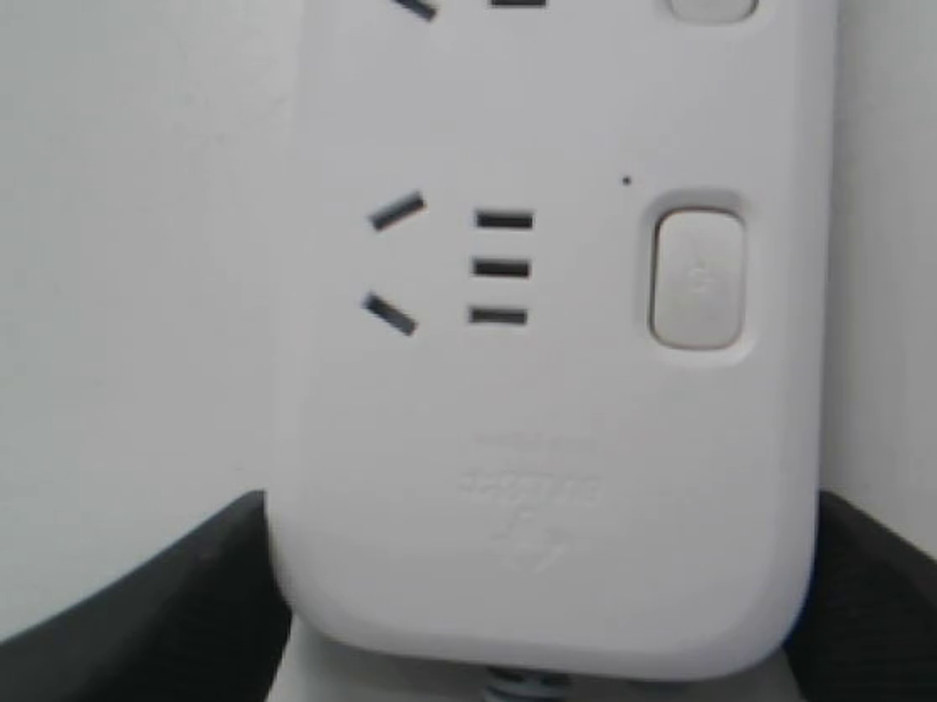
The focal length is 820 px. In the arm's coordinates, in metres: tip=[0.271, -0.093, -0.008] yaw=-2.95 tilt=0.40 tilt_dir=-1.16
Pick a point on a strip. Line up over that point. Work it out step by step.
Strip: at (538, 420)
Where the gripper would land: (545, 586)
Offset right in the image ≈ 0.001 m
Offset up in the image ≈ 0.024 m
Image right, in the arm's axes = (cos(yaw), sin(yaw)) = (cos(-2.95), sin(-2.95)) = (-0.982, -0.190)
Image up, in the arm's axes = (-sin(yaw), cos(yaw)) = (0.190, -0.982)
Move = offset right × image right + offset up × image up = 0.001 × (-0.982, -0.190) + 0.024 × (0.190, -0.982) = (0.004, -0.024) m
Target = tip + move = (0.271, -0.093) + (0.004, -0.024) = (0.275, -0.117) m
Length of the move = √(0.004² + (-0.024)²) = 0.024 m
Lined up before moving (within 0.02 m)? 0.024 ≥ 0.02, so no
